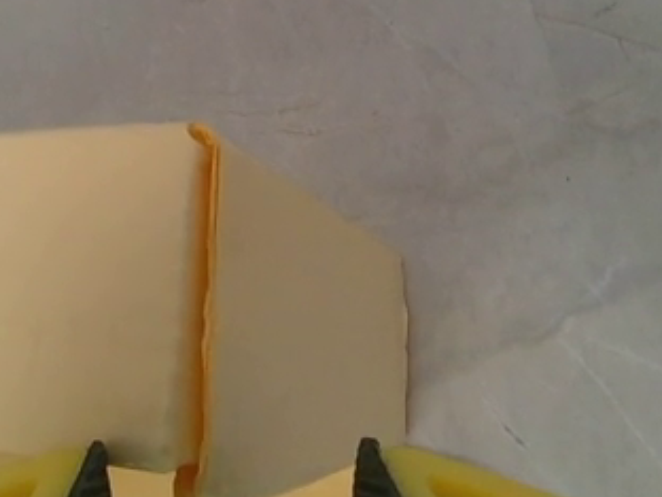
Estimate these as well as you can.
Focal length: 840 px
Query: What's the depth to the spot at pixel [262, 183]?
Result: ~11.6 cm
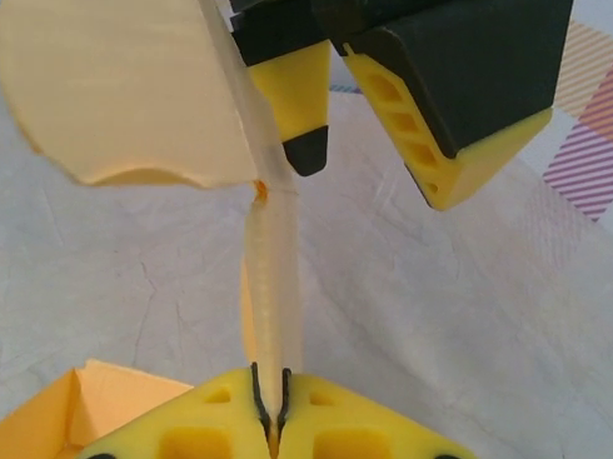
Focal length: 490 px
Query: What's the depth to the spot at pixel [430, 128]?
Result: ~12.5 cm
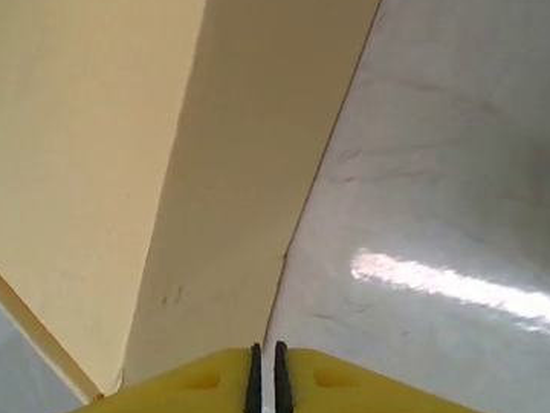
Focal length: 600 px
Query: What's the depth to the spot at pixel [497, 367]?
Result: ~11.7 cm
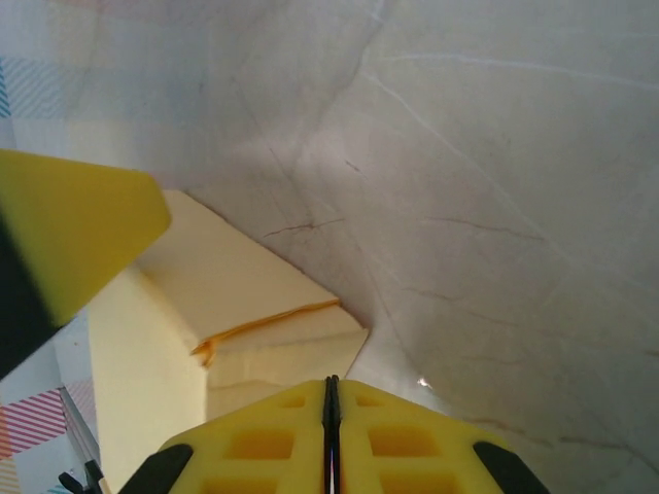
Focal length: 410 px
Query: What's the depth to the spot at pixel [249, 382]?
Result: ~9.2 cm
